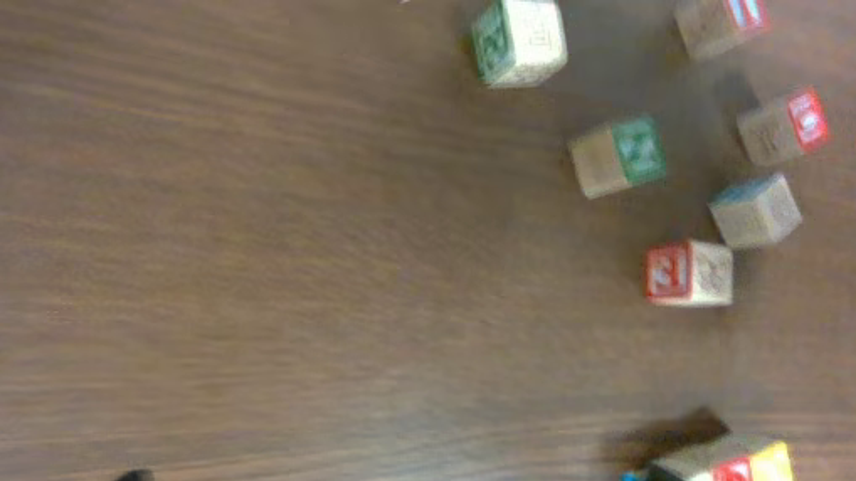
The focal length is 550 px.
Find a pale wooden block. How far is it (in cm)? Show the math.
Location: (784, 126)
Endpoints: (774, 101), (793, 157)
Size in pixels = √((793 - 774)² + (157 - 101)²) = 59 px
Actual size ≈ 3.6 cm
Distance = focal length · actual size / size in pixels = 550 · 3.6 / 59 = 33.6 cm
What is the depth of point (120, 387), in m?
0.210
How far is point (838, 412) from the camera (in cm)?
36.9
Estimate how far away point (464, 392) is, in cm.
26.4
